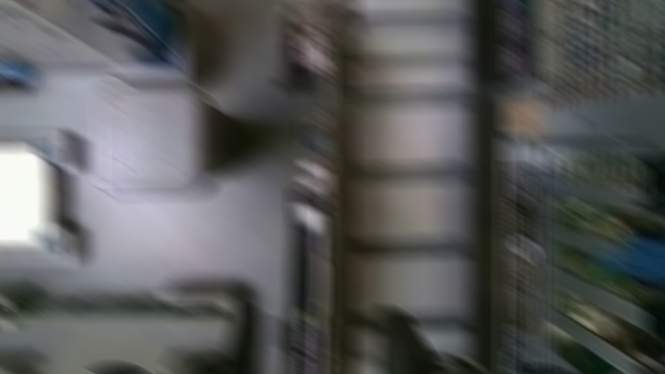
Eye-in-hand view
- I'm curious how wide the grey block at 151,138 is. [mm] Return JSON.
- {"value_mm": 30}
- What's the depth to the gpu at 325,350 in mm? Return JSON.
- {"value_mm": 206}
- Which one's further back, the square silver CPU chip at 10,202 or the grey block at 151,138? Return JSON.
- {"value": "square silver CPU chip"}
